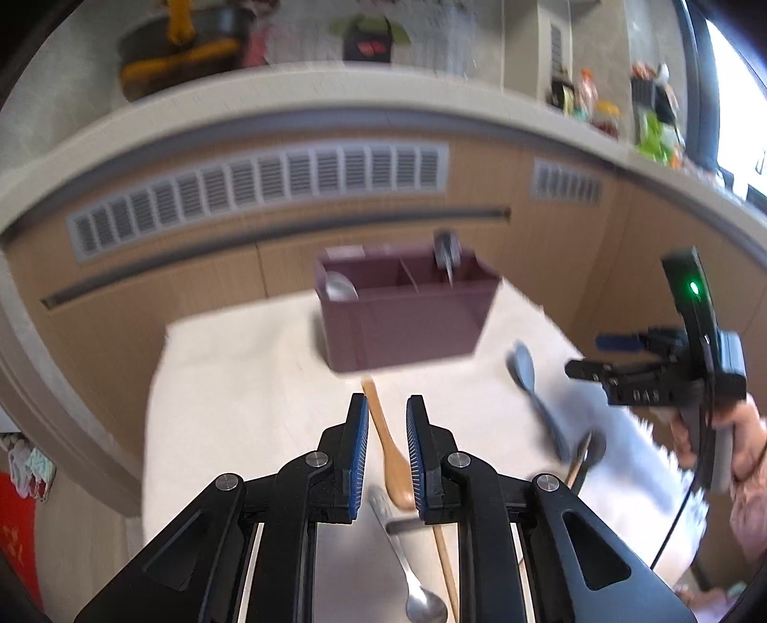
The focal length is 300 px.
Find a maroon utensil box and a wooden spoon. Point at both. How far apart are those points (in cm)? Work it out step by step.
Maroon utensil box: at (408, 317), depth ≈ 28.0 cm
Wooden spoon: at (389, 455), depth ≈ 24.3 cm
Difference in the image plane ≈ 12.5 cm
Depth difference = 28.0 - 24.3 = 3.7 cm
Total distance = √(difference in the image plane² + depth difference²) = √(12.5² + 3.7²) = 13.0 cm
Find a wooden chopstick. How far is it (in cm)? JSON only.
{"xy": [446, 566], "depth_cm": 16.5}
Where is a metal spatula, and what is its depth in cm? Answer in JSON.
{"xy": [447, 254], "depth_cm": 32.4}
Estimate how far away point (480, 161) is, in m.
0.408
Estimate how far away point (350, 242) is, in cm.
42.3
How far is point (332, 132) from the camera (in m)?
0.315
